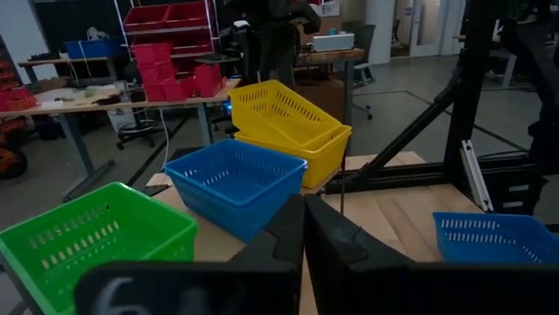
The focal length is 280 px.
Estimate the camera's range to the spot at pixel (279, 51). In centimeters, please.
45.0
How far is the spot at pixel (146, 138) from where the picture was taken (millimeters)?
3477
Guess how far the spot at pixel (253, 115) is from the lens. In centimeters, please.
41.0
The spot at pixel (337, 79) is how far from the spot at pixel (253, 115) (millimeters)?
2141
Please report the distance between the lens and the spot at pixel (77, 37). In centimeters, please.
396.9
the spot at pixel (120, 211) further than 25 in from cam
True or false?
false
